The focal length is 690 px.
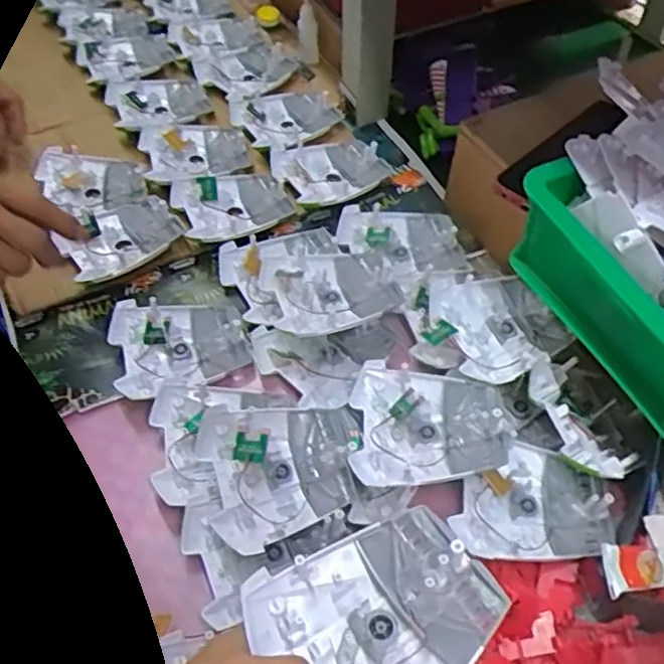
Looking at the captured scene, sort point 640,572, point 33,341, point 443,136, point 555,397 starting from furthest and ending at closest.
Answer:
point 443,136, point 33,341, point 555,397, point 640,572

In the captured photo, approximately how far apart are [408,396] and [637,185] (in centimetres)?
21.3

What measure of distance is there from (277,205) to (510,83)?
0.365 m

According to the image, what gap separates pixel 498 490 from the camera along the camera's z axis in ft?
1.623

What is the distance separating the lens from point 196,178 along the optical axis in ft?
2.214

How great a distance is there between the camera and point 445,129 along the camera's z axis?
752mm

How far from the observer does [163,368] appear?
0.563 meters

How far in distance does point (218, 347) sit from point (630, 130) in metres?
0.347

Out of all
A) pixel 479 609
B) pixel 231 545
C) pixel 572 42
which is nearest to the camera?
pixel 479 609

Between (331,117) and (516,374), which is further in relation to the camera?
(331,117)

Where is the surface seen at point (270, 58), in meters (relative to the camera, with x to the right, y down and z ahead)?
(-0.074, -0.325, 0.821)

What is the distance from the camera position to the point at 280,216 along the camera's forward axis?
663mm

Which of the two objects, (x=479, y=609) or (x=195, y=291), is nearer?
(x=479, y=609)

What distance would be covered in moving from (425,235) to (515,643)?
36.6cm

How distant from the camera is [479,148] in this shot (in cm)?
64.3

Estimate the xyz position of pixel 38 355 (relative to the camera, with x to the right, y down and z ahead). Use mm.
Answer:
(-244, 20, 575)

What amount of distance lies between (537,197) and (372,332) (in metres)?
0.199

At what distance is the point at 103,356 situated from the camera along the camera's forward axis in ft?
1.889

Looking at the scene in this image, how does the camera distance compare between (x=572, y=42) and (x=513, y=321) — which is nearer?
(x=513, y=321)

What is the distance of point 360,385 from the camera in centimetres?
53.1

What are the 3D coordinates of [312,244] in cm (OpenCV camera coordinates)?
(-1.8, -8.1, 64.3)

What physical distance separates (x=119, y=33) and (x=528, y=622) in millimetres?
794

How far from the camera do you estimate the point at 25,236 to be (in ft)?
1.712
